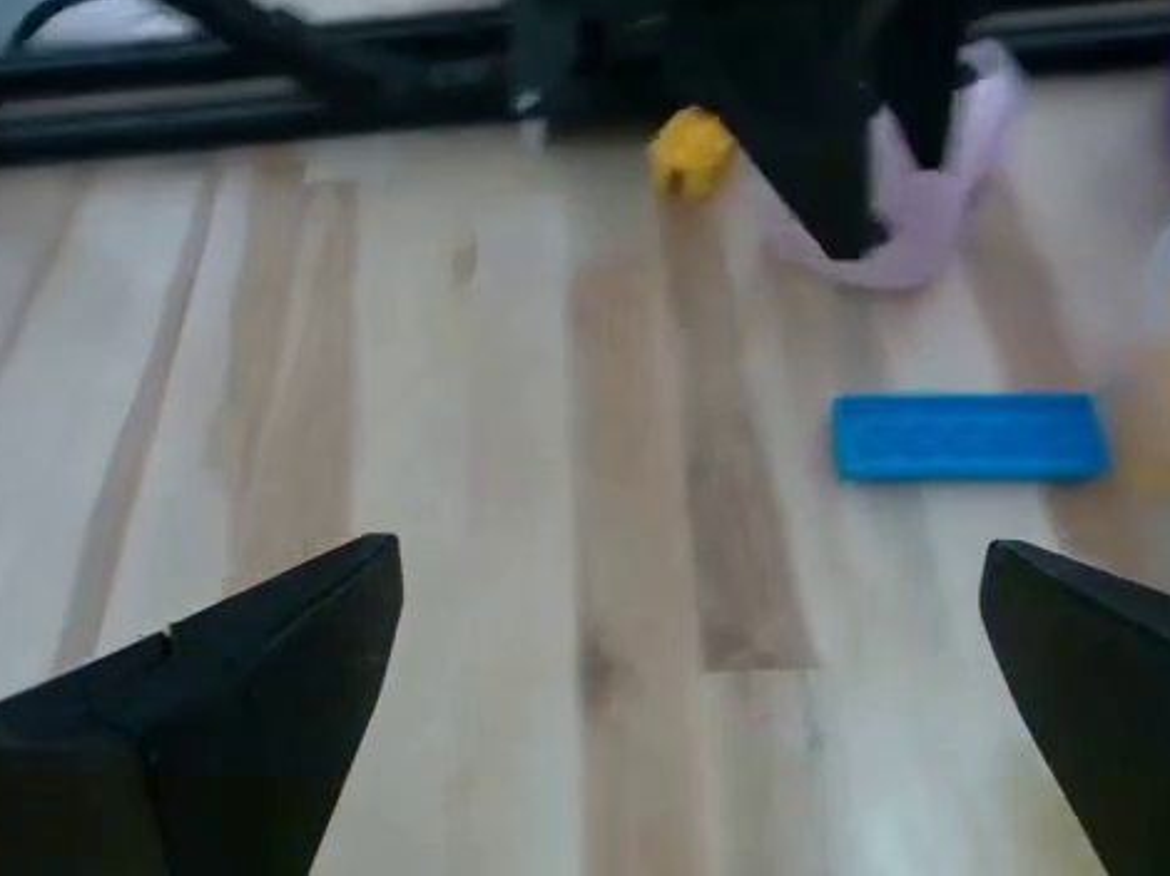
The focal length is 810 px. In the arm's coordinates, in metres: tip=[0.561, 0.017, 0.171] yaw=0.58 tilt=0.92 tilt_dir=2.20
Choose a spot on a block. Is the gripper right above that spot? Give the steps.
Block: pixel (904, 436)
Going straight down, the gripper lands at: (694, 782)
Gap right in the picture ≈ 0.084 m
Gap up in the picture ≈ 0.119 m
Picture right, in the arm's axes = (cos(yaw), sin(yaw)) = (cos(0.58), sin(0.58)) = (0.836, 0.548)
Picture up, in the arm's axes = (-sin(yaw), cos(yaw)) = (-0.548, 0.836)
Move = gap right · picture right + gap up · picture up = 0.084 · (0.836, 0.548) + 0.119 · (-0.548, 0.836) = (0.005, 0.146) m
New position = tip + move = (0.561, 0.017) + (0.005, 0.146) = (0.566, 0.163) m
Length of the move = √(0.005² + 0.146²) = 0.146 m
Lined up (within 0.02 m)? 0.146 ≥ 0.02, so no
